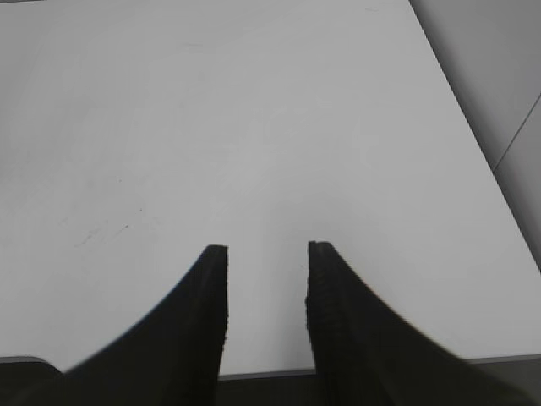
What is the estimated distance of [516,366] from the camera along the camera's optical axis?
1.078ft

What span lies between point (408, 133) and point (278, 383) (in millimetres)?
310

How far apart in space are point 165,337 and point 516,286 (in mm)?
383

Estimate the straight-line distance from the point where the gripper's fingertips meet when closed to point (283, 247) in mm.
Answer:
278

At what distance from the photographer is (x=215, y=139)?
485 millimetres

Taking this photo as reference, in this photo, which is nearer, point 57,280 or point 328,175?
point 57,280

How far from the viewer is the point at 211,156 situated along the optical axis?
46.9 centimetres

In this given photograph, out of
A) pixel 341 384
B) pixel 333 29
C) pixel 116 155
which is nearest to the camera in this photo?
pixel 341 384

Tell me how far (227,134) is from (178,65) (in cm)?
15.2

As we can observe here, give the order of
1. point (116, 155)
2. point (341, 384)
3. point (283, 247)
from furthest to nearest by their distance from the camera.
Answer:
1. point (116, 155)
2. point (283, 247)
3. point (341, 384)

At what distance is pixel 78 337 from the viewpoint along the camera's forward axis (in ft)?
1.143

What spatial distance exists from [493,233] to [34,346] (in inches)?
16.60

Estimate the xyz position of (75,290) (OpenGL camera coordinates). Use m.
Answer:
(-0.176, -0.092, -0.374)

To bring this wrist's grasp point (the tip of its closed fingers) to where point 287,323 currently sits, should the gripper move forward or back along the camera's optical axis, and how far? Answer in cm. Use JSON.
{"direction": "forward", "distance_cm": 23.2}

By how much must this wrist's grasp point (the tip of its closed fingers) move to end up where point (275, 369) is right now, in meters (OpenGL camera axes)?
(0.004, -0.119, -0.210)

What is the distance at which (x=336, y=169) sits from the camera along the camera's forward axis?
1.491 feet

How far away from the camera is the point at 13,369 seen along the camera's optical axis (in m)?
0.339

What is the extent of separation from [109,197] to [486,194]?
392mm

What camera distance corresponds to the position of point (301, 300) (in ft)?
1.198

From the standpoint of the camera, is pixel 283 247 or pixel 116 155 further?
pixel 116 155

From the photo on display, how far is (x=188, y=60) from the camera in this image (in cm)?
57.7

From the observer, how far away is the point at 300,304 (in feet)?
1.192

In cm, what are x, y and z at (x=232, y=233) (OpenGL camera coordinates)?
(-3.9, -4.5, -40.8)

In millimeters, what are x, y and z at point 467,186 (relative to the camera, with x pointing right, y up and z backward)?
(204, 1, -437)

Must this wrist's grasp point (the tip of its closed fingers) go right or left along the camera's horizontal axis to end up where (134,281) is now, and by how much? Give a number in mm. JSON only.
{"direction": "left", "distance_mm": 124}

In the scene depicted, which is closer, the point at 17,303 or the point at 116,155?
the point at 17,303

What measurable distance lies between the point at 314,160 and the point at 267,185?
6.2 cm
